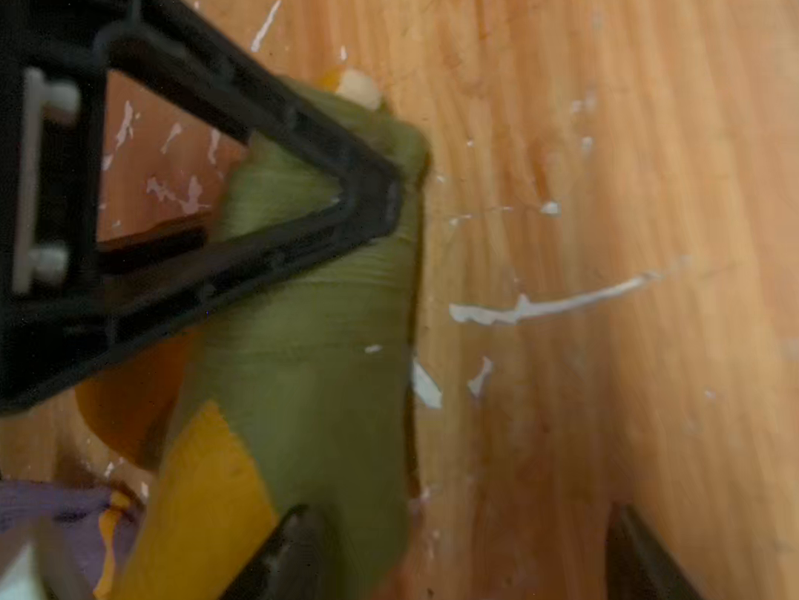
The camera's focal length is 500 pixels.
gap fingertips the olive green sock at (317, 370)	4.0 centimeters
